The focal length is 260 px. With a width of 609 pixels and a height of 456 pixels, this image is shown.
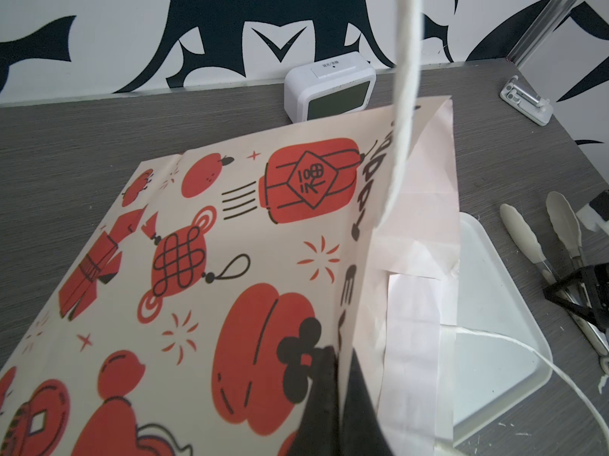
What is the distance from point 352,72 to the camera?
0.34 meters

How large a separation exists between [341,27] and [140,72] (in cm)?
31.7

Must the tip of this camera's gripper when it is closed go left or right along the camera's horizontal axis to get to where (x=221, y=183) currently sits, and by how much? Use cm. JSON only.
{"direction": "left", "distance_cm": 7.1}

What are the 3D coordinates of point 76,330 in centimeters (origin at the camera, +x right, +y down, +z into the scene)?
(-15.6, 6.6, 20.1)

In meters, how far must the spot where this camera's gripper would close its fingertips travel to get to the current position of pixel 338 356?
0.01

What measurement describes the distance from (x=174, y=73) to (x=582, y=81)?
799 millimetres

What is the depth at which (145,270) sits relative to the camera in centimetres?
19.5

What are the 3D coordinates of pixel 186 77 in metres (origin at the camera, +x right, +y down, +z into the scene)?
(-0.183, -0.224, 0.419)

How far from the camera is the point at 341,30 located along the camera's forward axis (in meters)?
0.41

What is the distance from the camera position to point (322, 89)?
33.2 centimetres

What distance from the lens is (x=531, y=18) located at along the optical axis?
1.606ft

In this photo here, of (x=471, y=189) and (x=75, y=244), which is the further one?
(x=471, y=189)

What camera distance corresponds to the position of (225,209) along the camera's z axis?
0.18 metres

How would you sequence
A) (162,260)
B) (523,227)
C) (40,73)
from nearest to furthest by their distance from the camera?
(162,260) < (523,227) < (40,73)

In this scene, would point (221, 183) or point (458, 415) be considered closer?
point (221, 183)

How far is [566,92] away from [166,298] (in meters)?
0.82

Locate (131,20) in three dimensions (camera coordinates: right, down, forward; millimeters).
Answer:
(-217, -247, 344)

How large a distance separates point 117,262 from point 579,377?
0.53 m

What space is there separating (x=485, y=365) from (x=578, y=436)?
0.13 metres

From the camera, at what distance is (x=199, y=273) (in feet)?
0.56

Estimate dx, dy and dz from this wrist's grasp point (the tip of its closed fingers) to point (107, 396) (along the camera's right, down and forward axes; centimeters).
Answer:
(-12.2, 4.2, 6.8)

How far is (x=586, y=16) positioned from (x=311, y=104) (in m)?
0.62

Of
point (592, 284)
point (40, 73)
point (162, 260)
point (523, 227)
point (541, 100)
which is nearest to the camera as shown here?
point (162, 260)

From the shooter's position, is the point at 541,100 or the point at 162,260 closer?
the point at 162,260

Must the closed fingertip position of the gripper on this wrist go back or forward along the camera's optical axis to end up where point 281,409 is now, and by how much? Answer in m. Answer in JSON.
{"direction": "forward", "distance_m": 0.021}

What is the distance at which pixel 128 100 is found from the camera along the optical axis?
385 mm

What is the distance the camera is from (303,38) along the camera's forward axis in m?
0.41
